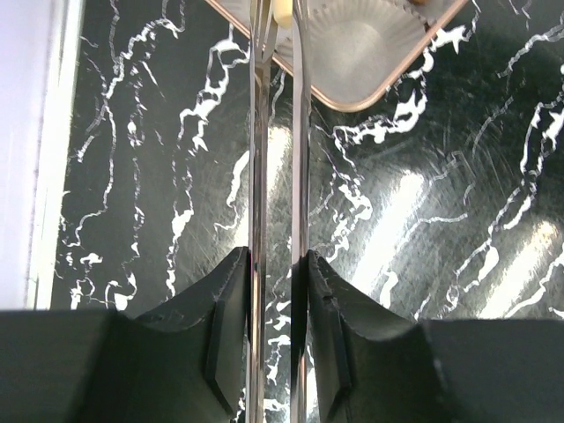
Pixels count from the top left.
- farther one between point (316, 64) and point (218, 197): Point (218, 197)
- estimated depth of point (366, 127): 9.4 inches
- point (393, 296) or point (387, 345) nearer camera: Point (387, 345)
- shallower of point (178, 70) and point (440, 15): Point (440, 15)
